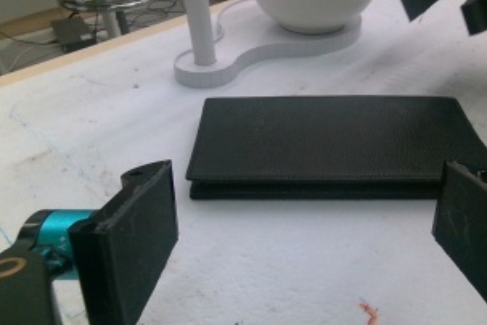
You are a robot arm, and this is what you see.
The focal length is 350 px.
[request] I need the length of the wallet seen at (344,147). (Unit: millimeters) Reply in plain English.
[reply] The object referred to as the wallet seen at (344,147) is roughly 187 mm long.
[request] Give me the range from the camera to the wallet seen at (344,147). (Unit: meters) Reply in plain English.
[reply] The z-distance from the camera to the wallet seen at (344,147) is 0.223 m.
